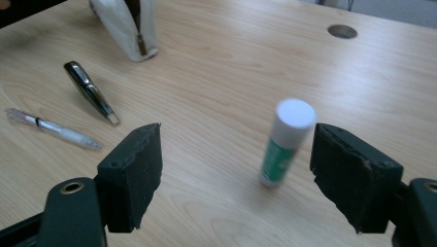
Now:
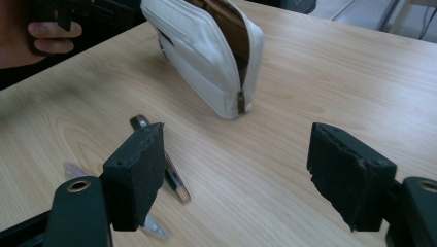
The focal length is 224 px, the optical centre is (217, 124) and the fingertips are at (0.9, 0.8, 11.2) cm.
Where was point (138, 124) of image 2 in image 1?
[71, 67]
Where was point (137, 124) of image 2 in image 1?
[71, 67]
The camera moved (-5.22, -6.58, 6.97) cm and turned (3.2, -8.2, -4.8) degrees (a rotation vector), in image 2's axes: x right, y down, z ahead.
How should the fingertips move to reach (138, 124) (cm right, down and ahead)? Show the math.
Same point in image 1: (71, 67)
Lens distortion: small
Corrected for the turn = (71, 67) rotated by (-3.2, 8.2, 4.8) degrees = (119, 74)
Shift in y = 74 − 124 = -50 px
Pixels from centre = 74 − 124 = -50 px
Depth = (focal length × move down − pixels from centre × move ahead) ÷ shift = (224 × (-6.58) − (-50) × 6.97) ÷ (-50) = (-1473.92 − (-348.5)) ÷ (-50) = -1125.42 ÷ (-50) = 22.5 cm
Right of the camera = (x − centre x) × depth ÷ focal length = (138 − 217) × 22.5 ÷ 224 = -7.9 cm
Down from the camera = (y − centre y) × depth ÷ focal length = (124 − 124) × 22.5 ÷ 224 = 0.0 cm
Offset = (right, down, depth) − fingertips = (-7.9, 0.0, 22.5) − (0.9, 0.8, 11.2) = (-8.8, -0.8, 11.3) cm
Would the fingertips close on that exact spot? no
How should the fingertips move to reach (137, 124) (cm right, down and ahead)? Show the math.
Same point in image 1: (71, 67)
Lens distortion: small
Corrected for the turn = (71, 67) rotated by (-3.2, 8.2, 4.8) degrees = (119, 74)
Shift in y = 74 − 124 = -50 px
Pixels from centre = 74 − 124 = -50 px
Depth = (focal length × move down − pixels from centre × move ahead) ÷ shift = (224 × (-6.58) − (-50) × 6.97) ÷ (-50) = (-1473.92 − (-348.5)) ÷ (-50) = -1125.42 ÷ (-50) = 22.5 cm
Right of the camera = (x − centre x) × depth ÷ focal length = (137 − 217) × 22.5 ÷ 224 = -8.0 cm
Down from the camera = (y − centre y) × depth ÷ focal length = (124 − 124) × 22.5 ÷ 224 = 0.0 cm
Offset = (right, down, depth) − fingertips = (-8.0, 0.0, 22.5) − (0.9, 0.8, 11.2) = (-8.9, -0.8, 11.3) cm
Would the fingertips close on that exact spot? no
